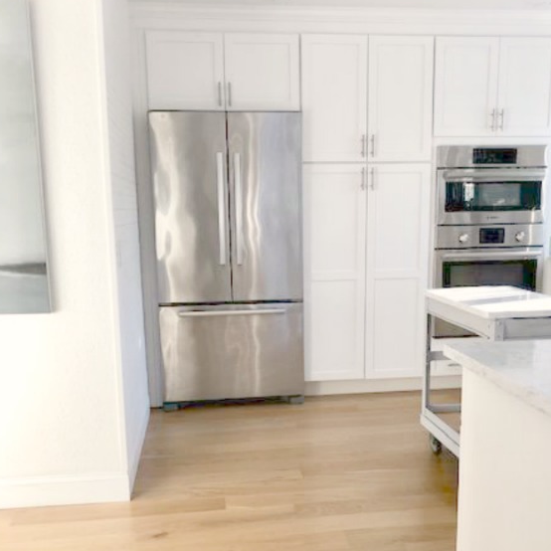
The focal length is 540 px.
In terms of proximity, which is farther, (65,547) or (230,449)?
(230,449)

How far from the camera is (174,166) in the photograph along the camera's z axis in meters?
3.29

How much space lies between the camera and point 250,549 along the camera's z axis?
207 cm

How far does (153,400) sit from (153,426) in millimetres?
291

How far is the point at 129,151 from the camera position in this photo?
308cm

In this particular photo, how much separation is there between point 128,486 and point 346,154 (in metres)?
2.33

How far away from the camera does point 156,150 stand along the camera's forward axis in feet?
10.7

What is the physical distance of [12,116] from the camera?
2.17m

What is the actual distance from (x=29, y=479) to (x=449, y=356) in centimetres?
197

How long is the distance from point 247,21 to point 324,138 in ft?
2.79

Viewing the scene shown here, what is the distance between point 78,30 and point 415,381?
2.96 metres

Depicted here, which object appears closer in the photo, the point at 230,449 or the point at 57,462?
the point at 57,462

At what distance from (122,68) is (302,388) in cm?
220

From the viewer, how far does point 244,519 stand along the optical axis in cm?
227

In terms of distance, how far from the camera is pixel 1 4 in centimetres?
212

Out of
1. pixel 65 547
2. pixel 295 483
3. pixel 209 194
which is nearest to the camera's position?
pixel 65 547

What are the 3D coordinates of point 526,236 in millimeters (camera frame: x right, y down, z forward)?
(1687, -264, 3588)

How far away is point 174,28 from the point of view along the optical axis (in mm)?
3304

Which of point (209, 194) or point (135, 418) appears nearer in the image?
point (135, 418)

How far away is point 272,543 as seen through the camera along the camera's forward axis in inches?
82.9

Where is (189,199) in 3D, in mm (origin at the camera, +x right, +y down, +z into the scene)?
(-528, -467, 3322)

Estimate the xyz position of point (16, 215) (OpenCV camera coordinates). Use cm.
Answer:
(-106, -25, 222)

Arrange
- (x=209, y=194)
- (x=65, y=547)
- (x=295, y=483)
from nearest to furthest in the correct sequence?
(x=65, y=547)
(x=295, y=483)
(x=209, y=194)
